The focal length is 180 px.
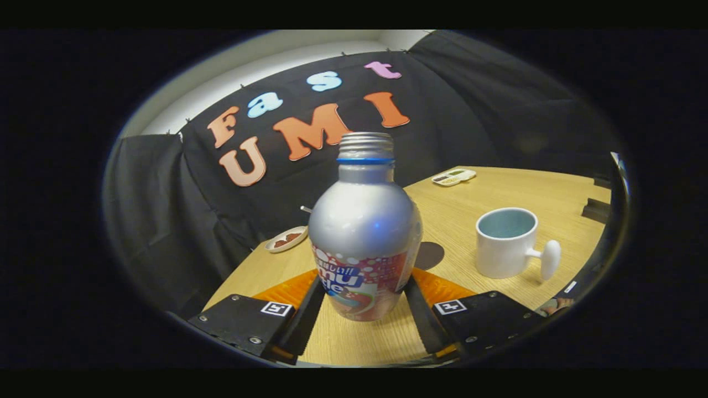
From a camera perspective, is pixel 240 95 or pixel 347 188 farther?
pixel 240 95

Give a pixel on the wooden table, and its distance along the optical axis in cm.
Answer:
[498, 188], 36.4 cm

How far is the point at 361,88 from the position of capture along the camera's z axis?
0.65m

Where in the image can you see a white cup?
(506, 246)

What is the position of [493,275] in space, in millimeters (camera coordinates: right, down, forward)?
(154, 90, 148)

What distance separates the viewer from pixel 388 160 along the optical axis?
0.293 feet

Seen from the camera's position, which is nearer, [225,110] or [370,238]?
[370,238]

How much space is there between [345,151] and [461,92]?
3.103 feet

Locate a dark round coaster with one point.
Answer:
(430,255)

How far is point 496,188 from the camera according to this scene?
0.37 metres

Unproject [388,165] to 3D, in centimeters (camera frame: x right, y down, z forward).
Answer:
(1.5, -2.4, 9.0)

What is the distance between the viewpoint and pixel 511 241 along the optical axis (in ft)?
0.39

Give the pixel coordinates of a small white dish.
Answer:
(286, 239)

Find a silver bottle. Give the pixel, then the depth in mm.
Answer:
(362,221), 83 mm

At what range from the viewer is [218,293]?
0.38 metres

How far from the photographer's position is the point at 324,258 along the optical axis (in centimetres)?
9.4

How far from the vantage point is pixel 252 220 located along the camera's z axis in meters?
0.81

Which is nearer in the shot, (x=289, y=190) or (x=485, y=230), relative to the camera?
(x=485, y=230)

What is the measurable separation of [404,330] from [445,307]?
0.11 meters

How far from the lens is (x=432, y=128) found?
708 mm

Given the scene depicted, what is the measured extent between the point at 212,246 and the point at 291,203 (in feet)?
1.71

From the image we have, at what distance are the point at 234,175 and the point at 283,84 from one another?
22.01 inches
